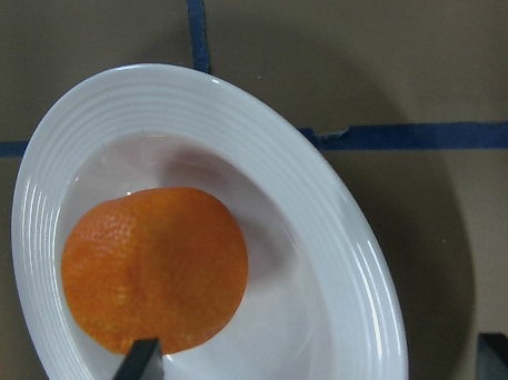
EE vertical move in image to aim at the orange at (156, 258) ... up
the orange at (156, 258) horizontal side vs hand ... left
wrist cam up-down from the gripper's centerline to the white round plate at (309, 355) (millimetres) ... down by 33
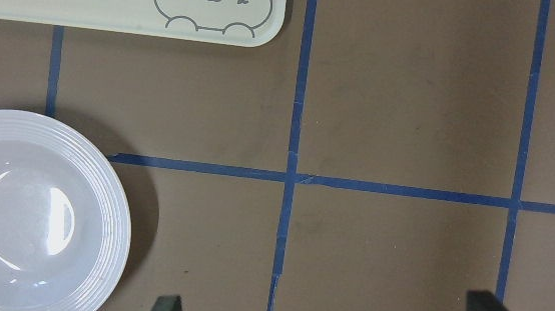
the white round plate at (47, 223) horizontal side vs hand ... left
